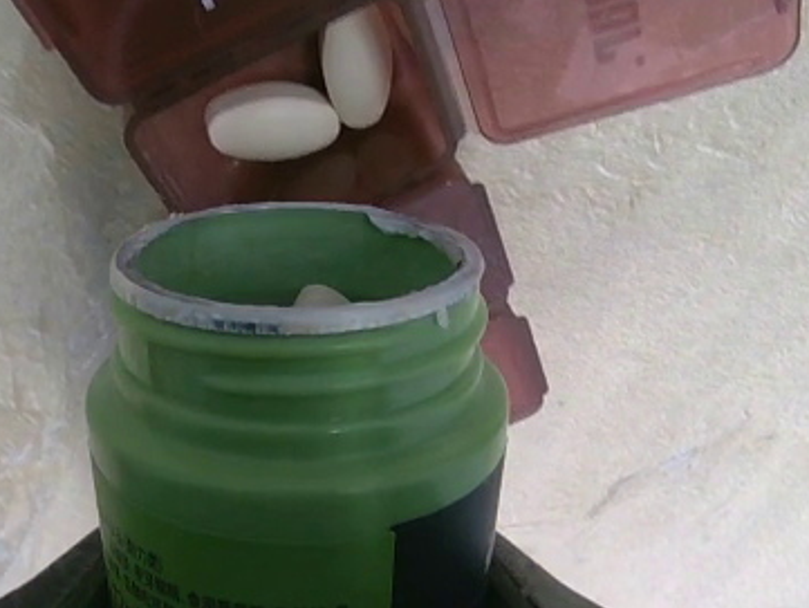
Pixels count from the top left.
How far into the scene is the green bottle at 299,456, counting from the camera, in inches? 3 in
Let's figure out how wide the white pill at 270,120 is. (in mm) 10 mm
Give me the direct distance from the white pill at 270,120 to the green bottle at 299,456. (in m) 0.05 m
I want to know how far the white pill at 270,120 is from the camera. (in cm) 11 cm
